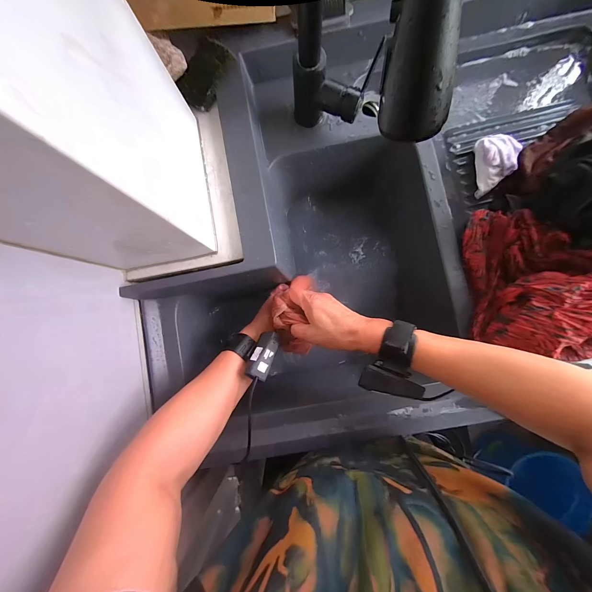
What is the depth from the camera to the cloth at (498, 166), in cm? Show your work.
Edges: (487, 135), (487, 194)
Real size across the view: about 8.9 cm
Size in the image = 194 - 135 = 59 px
Focal length: about 270 px
Depth = focal length * real size / size in the image = 270 * 8.9 / 59 = 40.7 cm
